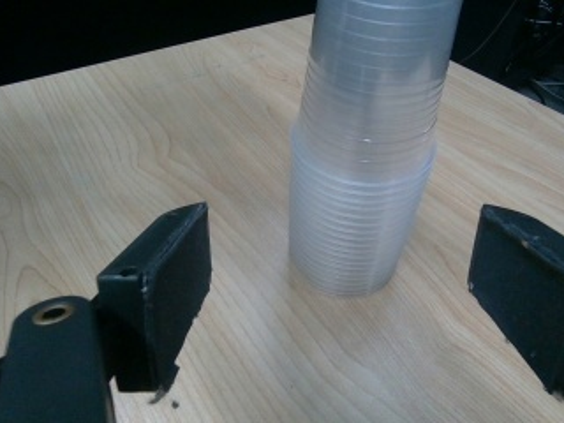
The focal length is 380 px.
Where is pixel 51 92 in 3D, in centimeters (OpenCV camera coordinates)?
(-22.4, -11.6, 38.3)

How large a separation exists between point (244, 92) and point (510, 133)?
0.261 metres

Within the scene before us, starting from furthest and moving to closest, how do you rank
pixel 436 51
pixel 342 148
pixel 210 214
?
pixel 210 214
pixel 342 148
pixel 436 51

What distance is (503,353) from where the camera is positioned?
0.660ft

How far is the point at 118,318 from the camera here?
6.9cm

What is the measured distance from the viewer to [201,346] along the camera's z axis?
0.205 meters

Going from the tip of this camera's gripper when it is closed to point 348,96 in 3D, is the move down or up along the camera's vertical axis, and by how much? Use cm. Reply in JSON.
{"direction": "up", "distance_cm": 5.3}

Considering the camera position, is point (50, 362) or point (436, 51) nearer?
point (50, 362)

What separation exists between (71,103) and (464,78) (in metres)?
0.412

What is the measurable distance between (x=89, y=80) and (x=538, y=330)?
0.443 meters

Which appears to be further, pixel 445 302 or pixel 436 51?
pixel 445 302

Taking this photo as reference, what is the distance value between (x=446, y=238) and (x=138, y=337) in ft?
0.770

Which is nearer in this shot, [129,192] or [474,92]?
[129,192]

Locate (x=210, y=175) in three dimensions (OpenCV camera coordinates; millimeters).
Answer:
(-55, -28, 301)

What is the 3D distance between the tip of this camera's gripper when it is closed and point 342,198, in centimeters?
6.3

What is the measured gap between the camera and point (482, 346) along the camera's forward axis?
20.4cm

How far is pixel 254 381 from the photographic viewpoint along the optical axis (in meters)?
0.192

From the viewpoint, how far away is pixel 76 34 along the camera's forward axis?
1.838ft

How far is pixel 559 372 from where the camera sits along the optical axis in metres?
0.069

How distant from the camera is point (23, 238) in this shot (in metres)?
0.256

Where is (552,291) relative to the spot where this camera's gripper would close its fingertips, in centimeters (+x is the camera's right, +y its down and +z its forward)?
(3.7, 0.7, -4.1)

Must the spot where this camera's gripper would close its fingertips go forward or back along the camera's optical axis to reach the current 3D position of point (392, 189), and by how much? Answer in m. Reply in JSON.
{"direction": "forward", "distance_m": 0.054}

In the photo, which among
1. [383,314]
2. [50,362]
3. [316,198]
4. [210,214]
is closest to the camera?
[50,362]

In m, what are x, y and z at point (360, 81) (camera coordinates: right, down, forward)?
(0.029, -0.048, 0.140)

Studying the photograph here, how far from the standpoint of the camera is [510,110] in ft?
1.234

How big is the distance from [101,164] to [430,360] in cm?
27.3

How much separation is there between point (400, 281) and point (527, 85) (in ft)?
5.641
